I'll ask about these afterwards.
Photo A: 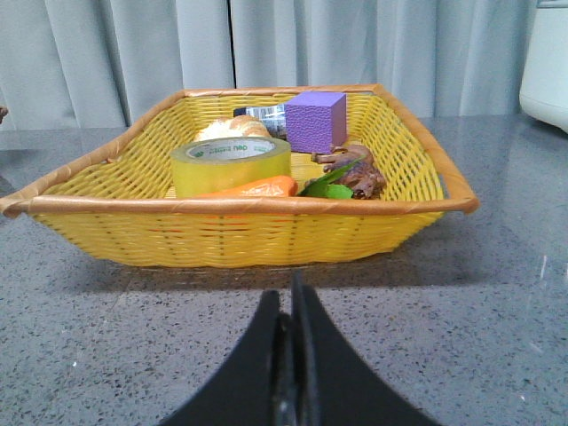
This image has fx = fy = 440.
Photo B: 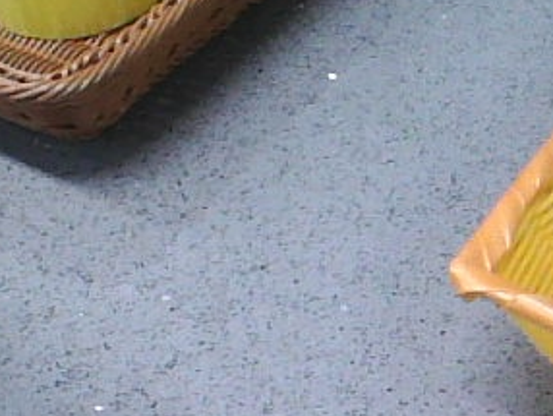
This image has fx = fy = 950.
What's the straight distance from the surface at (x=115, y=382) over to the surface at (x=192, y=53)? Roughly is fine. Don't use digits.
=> nine inches
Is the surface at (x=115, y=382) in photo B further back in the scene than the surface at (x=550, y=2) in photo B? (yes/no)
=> no
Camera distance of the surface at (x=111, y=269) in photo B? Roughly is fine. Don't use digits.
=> seventeen inches
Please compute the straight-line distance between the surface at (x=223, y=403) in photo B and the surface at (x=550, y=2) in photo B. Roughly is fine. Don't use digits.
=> thirteen inches
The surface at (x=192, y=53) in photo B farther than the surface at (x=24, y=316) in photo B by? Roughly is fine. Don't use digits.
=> five inches
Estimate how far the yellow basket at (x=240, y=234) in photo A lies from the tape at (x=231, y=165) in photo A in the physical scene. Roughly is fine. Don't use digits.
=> four inches
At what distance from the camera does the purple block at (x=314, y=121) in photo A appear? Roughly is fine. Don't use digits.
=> twenty inches
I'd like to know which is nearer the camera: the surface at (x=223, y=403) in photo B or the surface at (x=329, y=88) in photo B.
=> the surface at (x=223, y=403) in photo B
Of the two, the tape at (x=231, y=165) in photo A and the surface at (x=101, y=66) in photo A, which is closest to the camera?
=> the tape at (x=231, y=165) in photo A
